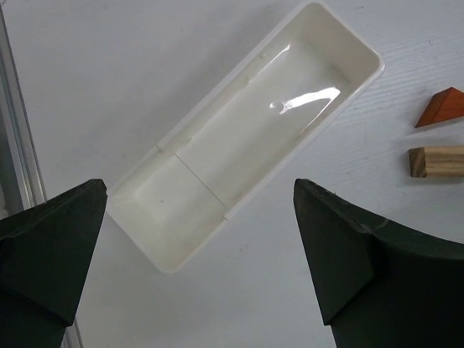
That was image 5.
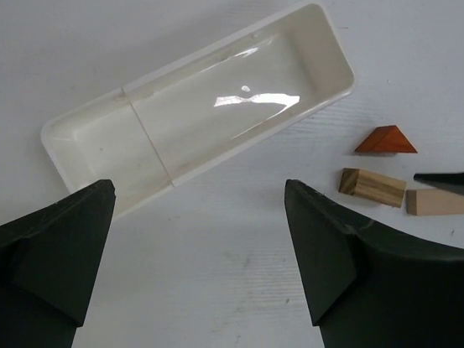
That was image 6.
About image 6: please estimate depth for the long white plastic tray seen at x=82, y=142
Estimated at 0.326 metres.
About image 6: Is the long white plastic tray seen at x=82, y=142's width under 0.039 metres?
no
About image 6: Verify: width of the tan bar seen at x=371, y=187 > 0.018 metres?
yes
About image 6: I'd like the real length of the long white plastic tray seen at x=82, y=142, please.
Roughly 0.276 metres.
